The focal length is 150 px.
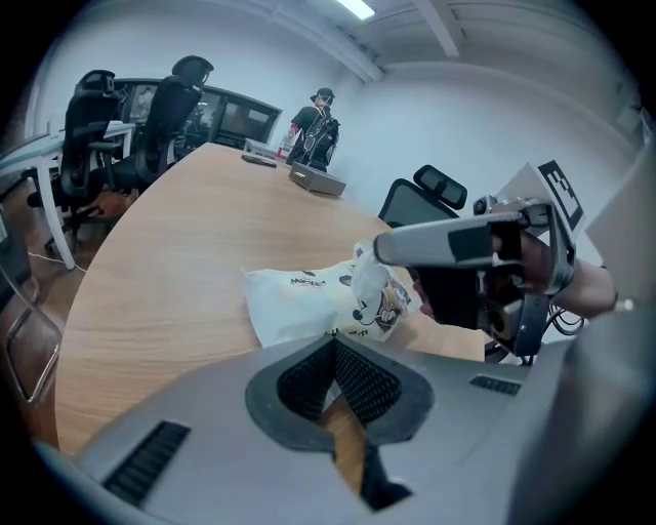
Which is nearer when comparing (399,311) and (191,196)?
(399,311)

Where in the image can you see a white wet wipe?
(367, 275)

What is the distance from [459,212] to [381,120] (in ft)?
4.907

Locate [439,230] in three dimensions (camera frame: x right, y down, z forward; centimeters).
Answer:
(6.6, -1.8, 8.1)

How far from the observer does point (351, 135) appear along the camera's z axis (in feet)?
6.120

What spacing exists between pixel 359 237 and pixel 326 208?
140 mm

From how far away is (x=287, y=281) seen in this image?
11.9 centimetres

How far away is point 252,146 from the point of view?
132.8 centimetres

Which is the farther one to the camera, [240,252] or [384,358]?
[240,252]

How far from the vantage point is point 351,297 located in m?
0.122

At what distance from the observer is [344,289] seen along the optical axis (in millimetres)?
127

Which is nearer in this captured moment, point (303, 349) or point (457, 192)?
point (303, 349)

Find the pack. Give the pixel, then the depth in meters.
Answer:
(303, 297), 0.111 meters

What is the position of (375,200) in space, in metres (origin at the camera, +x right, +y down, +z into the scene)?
(0.522, -0.687, 1.657)

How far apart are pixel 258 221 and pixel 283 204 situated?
11.6 centimetres

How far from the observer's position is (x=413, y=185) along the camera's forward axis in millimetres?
863

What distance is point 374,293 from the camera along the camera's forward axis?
0.125 meters

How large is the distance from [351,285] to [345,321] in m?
0.031

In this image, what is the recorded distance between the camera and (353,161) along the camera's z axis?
6.156 ft
